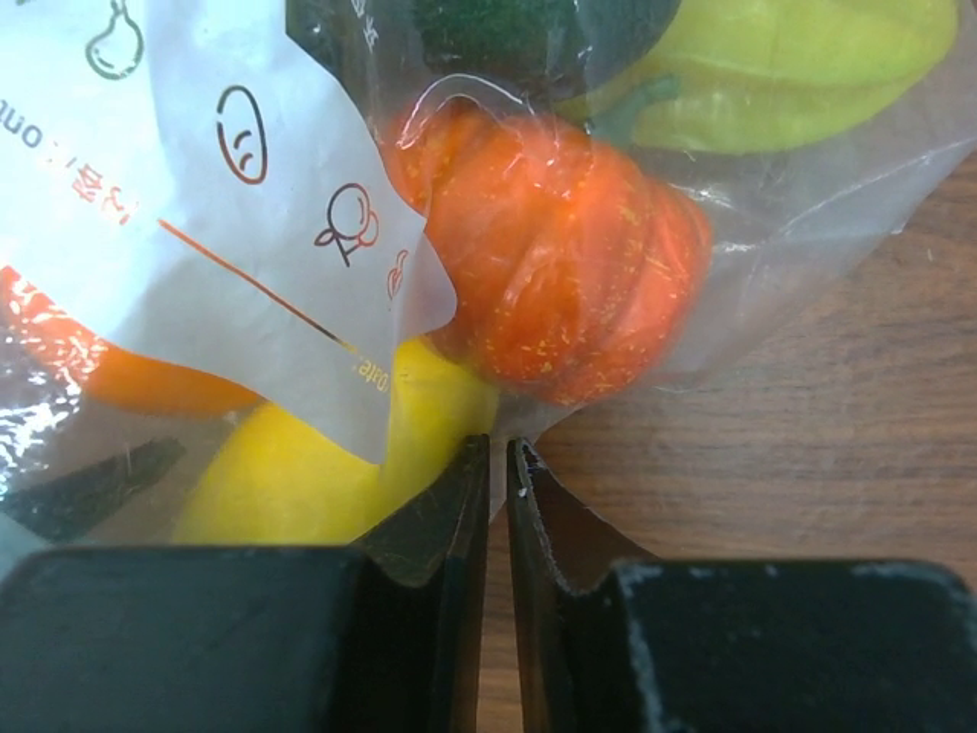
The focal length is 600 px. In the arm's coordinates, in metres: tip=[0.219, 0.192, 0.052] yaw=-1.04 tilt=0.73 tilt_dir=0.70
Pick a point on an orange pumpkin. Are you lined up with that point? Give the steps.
Orange pumpkin: pixel (574, 258)
Spot straight below the gripper: (515, 413)
Gap right in the image ≈ 0.020 m
Gap up in the image ≈ 0.045 m
Image right, in the arm's axes = (cos(yaw), sin(yaw)) = (cos(-1.04), sin(-1.04)) = (0.506, -0.862)
Image up, in the arm's axes = (-sin(yaw), cos(yaw)) = (0.862, 0.506)
Move = gap right × image right + gap up × image up = 0.020 × (0.506, -0.862) + 0.045 × (0.862, 0.506) = (0.049, 0.006) m
Target = tip + move = (0.219, 0.192) + (0.049, 0.006) = (0.268, 0.198) m
Length of the move = √(0.049² + 0.006²) = 0.049 m
Lined up (within 0.02 m)? 0.049 ≥ 0.02, so no
